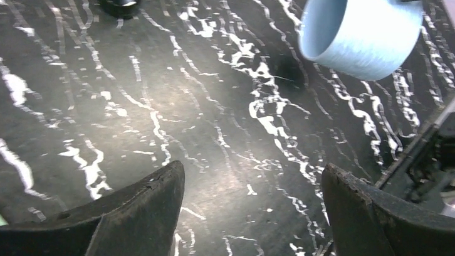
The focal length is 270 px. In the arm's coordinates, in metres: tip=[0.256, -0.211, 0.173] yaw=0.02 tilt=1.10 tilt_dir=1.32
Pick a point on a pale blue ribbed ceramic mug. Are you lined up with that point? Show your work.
Pale blue ribbed ceramic mug: at (360, 32)
Going straight down, the gripper lands at: (185, 173)
Error right in the image ≈ 0.124 m
Error up in the image ≈ 0.127 m
Image right, in the arm's axes = (cos(yaw), sin(yaw)) = (cos(0.02), sin(0.02)) = (1.000, 0.020)
Image up, in the arm's axes = (-sin(yaw), cos(yaw)) = (-0.020, 1.000)
Move = error right × image right + error up × image up = 0.124 × (1.000, 0.020) + 0.127 × (-0.020, 1.000) = (0.121, 0.129) m
New position = tip + move = (0.256, -0.211) + (0.121, 0.129) = (0.377, -0.082) m
Length of the move = √(0.121² + 0.129²) = 0.177 m
Lined up (within 0.02 m)? 0.177 ≥ 0.02, so no
